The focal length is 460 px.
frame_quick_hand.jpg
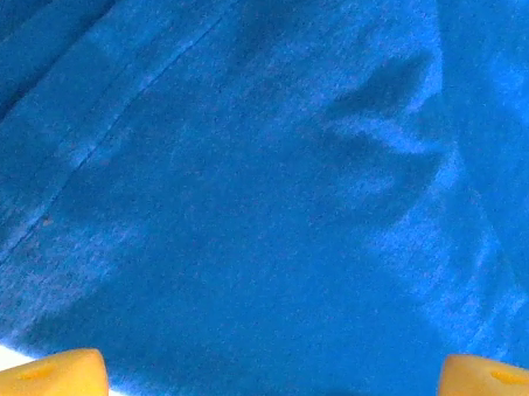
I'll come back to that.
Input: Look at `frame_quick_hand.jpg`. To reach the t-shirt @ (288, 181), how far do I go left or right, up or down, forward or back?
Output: Right 0.5 centimetres, up 1.9 centimetres, forward 5.7 centimetres
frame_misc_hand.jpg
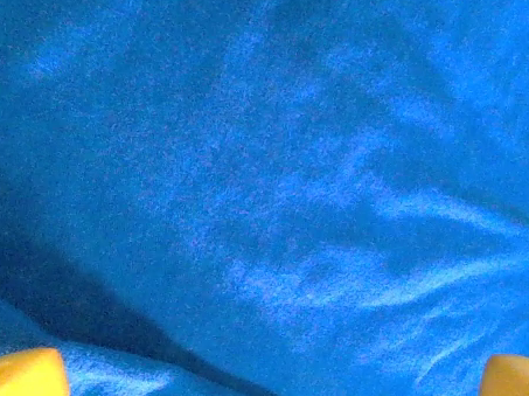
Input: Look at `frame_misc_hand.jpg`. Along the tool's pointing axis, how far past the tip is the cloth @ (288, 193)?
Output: Approx. 5.9 centimetres
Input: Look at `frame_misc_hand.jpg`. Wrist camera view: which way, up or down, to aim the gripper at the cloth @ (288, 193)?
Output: Up
